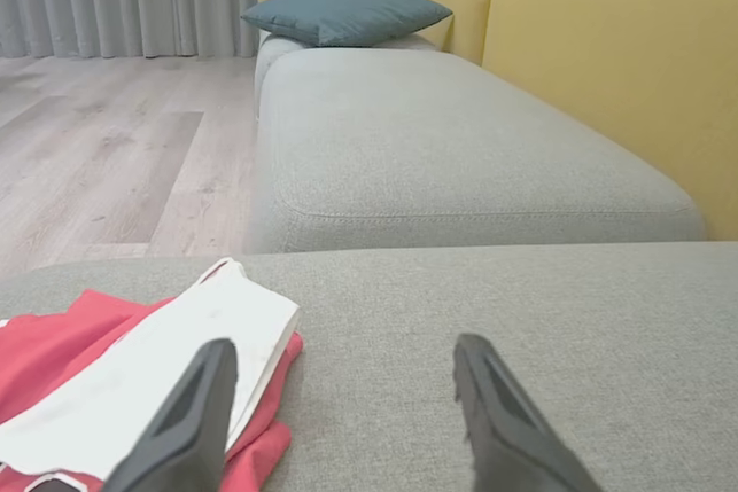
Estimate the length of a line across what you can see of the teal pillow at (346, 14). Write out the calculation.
Real span ≈ 65.0 cm
Opposite edges: (242, 14), (450, 14)
Span in pixels = 450 - 242 = 208 px
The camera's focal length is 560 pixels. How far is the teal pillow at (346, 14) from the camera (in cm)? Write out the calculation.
Depth = focal length × real span / span in pixels = 560 × 65.0 / 208 = 175.0 cm
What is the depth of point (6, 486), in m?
0.22
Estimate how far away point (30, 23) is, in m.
3.27
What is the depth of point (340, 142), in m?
0.77
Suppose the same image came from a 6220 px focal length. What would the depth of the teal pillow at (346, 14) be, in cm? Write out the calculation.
Depth = focal length × real span / span in pixels = 6220 × 65.0 / 208 = 1943.8 cm
